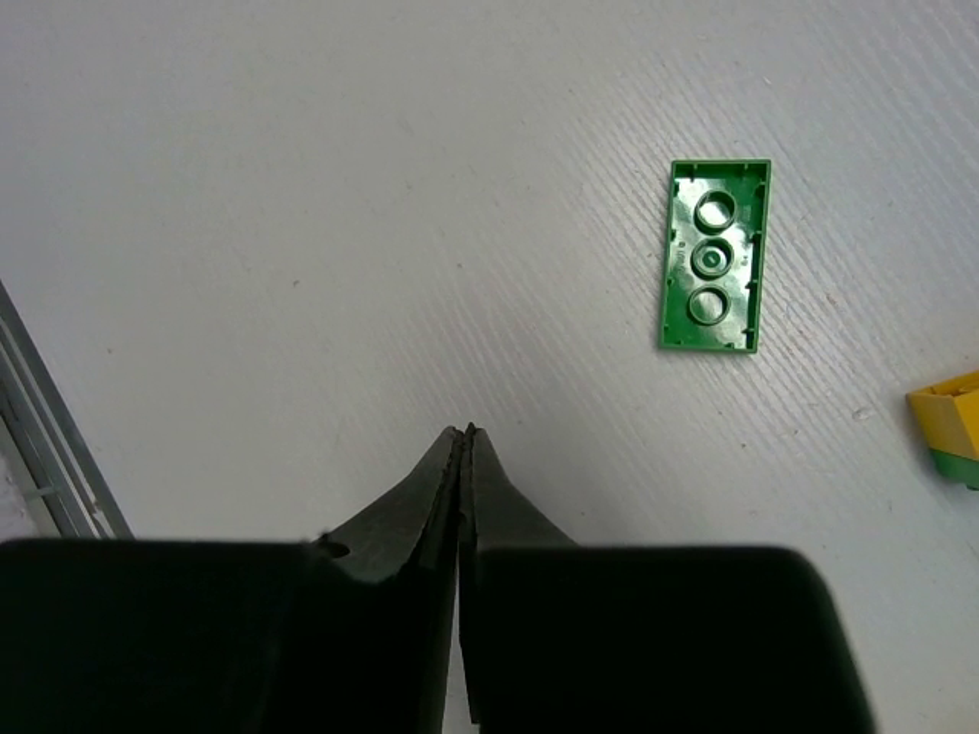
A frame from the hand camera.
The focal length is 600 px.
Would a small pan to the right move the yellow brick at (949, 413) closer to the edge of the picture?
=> no
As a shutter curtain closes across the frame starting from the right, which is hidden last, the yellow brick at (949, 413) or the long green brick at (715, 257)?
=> the long green brick
